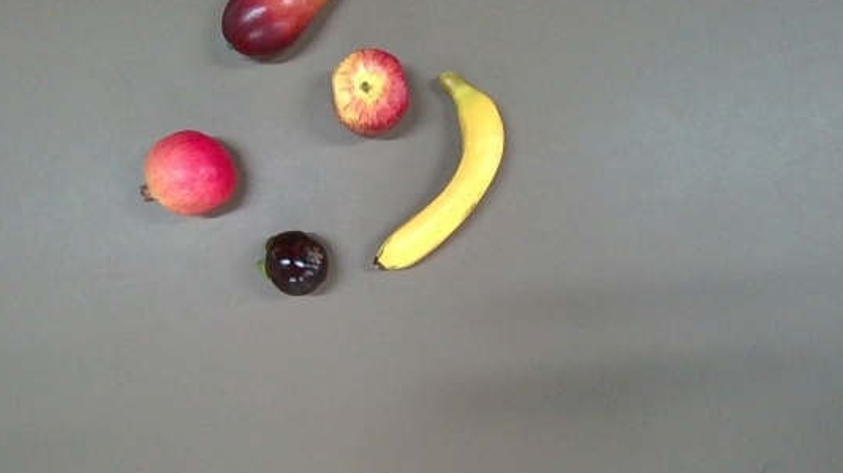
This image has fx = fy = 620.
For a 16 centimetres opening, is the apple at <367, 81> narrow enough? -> Yep.
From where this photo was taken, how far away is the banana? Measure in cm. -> 56.7 centimetres.
